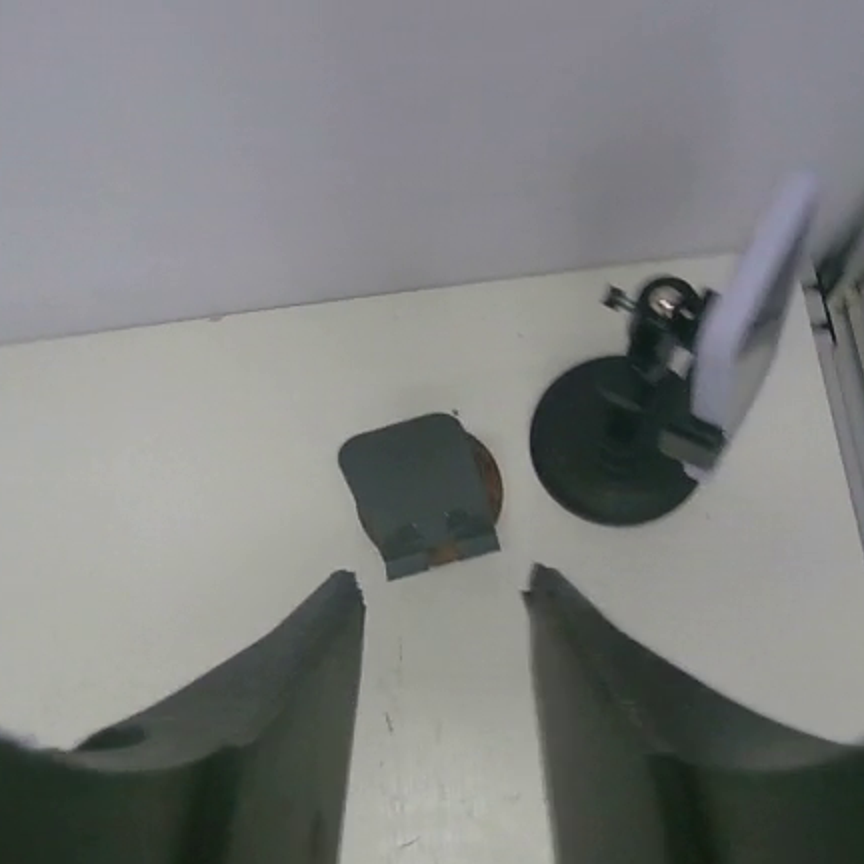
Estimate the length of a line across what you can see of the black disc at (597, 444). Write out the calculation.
Physical size ≈ 10.6 cm
Endpoints: (559, 378), (641, 522)
Size in pixels = √((641 − 559)² + (522 − 378)²) = 166 px
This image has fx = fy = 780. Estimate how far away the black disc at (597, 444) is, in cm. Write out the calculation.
Distance from the camera = focal length × physical size ÷ size in pixels = 780 × 10.6 ÷ 166 = 49.8 cm
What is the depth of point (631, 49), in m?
0.36
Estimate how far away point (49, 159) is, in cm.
39.5
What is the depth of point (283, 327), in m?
0.55
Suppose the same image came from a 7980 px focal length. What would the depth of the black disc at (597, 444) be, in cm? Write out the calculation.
Distance from the camera = focal length × physical size ÷ size in pixels = 7980 × 10.6 ÷ 166 = 509.6 cm
